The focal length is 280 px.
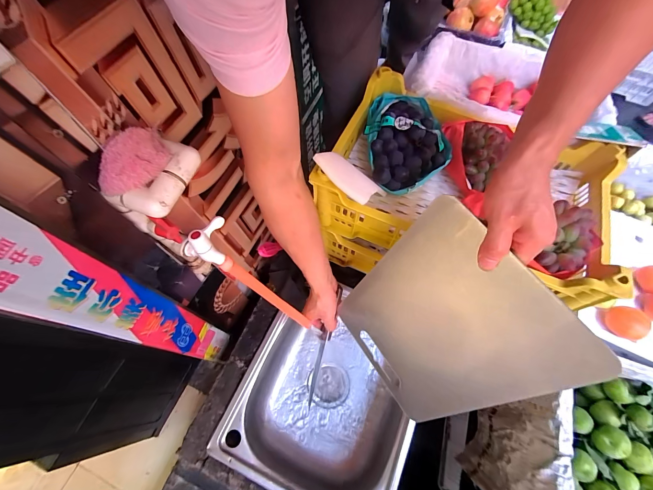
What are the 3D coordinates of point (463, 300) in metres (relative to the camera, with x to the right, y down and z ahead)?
(0.176, 0.072, 0.366)

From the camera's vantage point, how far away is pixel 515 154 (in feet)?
0.914

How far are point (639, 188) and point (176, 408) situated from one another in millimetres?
1541

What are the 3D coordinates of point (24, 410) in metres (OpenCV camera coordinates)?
(-0.508, 0.279, 0.479)

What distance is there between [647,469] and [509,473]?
205 millimetres

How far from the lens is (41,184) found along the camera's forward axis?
26.2 centimetres

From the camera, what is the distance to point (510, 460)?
1.555 feet

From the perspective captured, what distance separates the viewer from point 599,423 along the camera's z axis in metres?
0.494

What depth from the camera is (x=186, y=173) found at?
0.333 meters

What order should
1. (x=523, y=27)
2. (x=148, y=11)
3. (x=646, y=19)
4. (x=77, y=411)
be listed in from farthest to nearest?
(x=523, y=27) → (x=77, y=411) → (x=148, y=11) → (x=646, y=19)

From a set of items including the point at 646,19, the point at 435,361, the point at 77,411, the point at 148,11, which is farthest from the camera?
the point at 77,411

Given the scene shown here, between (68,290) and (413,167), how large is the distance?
1.542ft

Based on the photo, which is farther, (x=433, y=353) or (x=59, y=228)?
(x=433, y=353)

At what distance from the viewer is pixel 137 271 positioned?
397 mm

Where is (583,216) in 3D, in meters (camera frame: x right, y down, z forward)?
(0.383, -0.042, 0.424)

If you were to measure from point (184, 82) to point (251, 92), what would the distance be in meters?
0.138

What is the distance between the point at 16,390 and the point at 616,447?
95.8cm

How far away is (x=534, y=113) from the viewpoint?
287 millimetres

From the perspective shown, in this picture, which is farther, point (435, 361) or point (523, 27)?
point (523, 27)

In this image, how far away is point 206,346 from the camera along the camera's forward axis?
602mm

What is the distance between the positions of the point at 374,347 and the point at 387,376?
54mm

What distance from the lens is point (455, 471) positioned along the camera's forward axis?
2.430 ft

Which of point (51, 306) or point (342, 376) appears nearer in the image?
point (51, 306)
